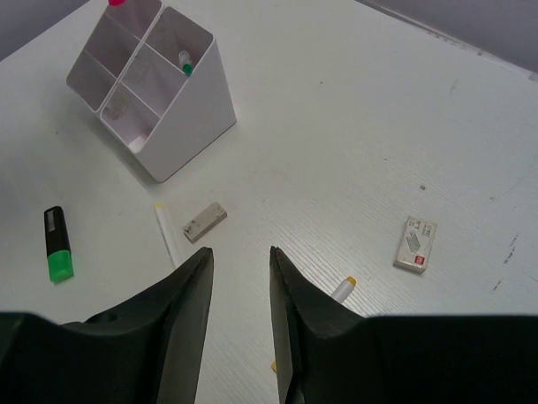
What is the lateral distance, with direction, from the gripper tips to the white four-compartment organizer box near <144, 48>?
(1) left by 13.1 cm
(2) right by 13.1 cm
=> (1) left by 13.1 cm
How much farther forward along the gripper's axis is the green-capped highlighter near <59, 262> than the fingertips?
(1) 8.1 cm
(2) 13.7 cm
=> (2) 13.7 cm
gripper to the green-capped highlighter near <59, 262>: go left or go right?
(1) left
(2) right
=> (1) left
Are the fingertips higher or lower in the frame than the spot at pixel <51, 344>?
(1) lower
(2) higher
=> (2) higher
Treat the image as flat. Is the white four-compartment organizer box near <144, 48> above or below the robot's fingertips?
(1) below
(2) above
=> (2) above
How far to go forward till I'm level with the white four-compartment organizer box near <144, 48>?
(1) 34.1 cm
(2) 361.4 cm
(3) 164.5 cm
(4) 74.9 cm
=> (1) 34.1 cm
